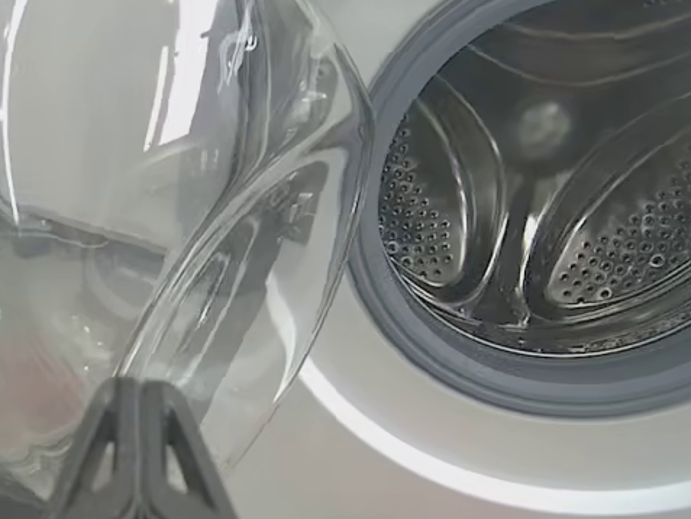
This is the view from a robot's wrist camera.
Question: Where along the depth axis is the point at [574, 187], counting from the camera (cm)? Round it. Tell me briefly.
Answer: Seen from the camera, the point at [574, 187] lies at a depth of 91 cm.

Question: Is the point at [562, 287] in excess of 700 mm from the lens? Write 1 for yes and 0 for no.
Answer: 1

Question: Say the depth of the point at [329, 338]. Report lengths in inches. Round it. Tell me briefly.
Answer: From where the picture was taken, the point at [329, 338] is about 24 in away.

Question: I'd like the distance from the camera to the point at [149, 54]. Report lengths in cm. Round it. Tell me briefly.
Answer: The point at [149, 54] appears at a camera distance of 26 cm.

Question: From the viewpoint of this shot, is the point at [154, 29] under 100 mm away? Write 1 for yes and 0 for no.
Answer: 0

